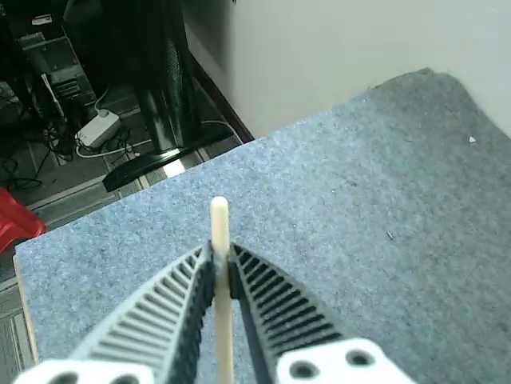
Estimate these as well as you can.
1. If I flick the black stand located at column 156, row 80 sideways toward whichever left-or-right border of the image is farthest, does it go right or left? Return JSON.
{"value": "right"}
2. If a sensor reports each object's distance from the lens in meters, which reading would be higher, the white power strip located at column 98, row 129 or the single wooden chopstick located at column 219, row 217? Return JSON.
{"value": "the white power strip"}
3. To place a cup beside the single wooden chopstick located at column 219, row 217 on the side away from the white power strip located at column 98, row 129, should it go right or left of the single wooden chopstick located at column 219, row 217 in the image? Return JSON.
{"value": "right"}
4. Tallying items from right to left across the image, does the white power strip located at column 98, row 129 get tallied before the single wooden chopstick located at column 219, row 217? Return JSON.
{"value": "no"}
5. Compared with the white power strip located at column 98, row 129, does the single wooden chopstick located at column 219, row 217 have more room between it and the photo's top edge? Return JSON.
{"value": "yes"}
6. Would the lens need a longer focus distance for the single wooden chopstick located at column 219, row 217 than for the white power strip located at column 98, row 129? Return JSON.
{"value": "no"}
